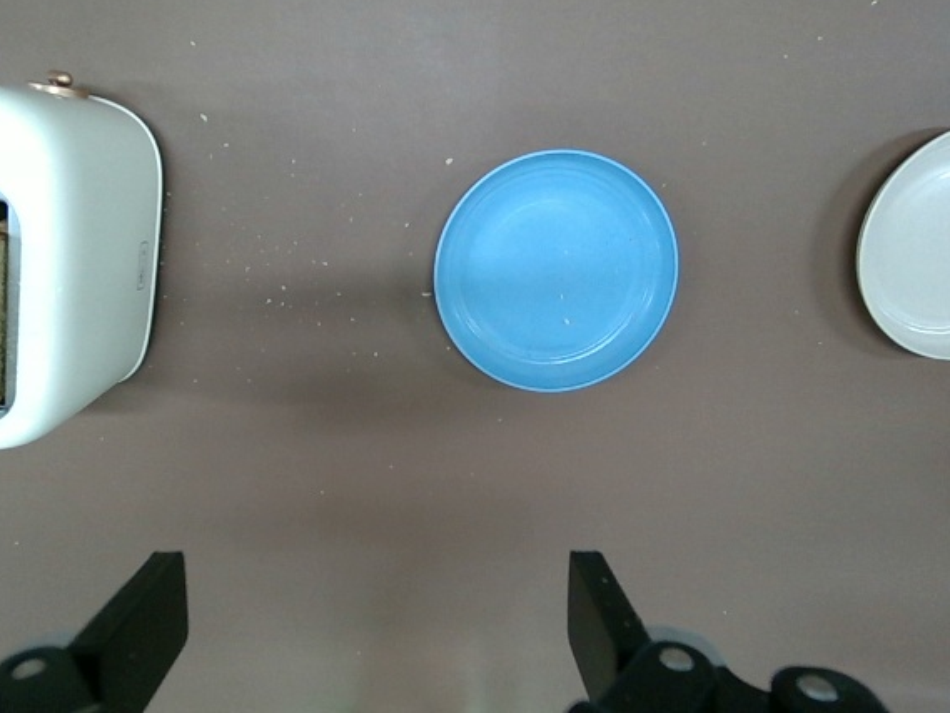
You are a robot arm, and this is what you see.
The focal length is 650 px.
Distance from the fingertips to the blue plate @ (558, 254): 40.9 cm.
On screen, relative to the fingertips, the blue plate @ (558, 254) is higher.
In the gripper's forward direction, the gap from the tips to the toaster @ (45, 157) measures 21.5 cm.
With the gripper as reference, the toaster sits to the left.
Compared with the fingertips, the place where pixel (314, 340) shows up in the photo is higher.
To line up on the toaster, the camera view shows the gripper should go up.
